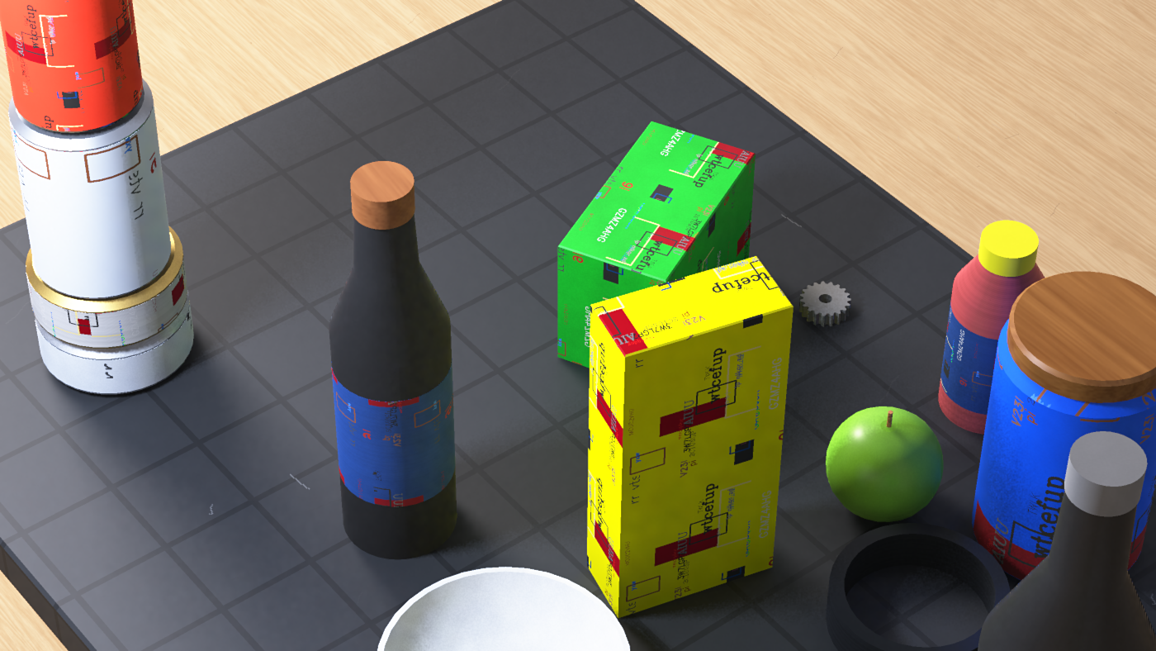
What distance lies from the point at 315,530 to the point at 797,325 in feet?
1.006

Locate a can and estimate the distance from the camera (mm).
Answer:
[95, 203], 1445 mm

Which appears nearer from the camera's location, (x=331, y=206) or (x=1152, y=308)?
(x=1152, y=308)

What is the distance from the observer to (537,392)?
1.546 metres

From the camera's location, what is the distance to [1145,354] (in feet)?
4.440

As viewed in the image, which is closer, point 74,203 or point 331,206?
point 74,203

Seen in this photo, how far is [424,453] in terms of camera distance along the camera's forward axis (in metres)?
1.408

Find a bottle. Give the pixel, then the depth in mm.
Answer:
[392, 379], 1366 mm

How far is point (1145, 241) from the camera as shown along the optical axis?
275.4cm

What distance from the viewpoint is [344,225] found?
5.402ft

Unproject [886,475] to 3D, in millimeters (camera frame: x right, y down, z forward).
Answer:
(158, 77, 1438)

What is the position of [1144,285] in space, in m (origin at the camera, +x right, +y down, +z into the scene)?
(0.547, -0.039, 2.708)

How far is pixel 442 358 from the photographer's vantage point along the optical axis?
137.8 centimetres

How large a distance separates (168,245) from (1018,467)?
1.536 feet

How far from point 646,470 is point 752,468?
6.3 centimetres

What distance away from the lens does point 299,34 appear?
298.9cm

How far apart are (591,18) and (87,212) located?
1.497 ft

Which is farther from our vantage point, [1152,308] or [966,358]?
[966,358]

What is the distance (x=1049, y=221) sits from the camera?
9.105 ft
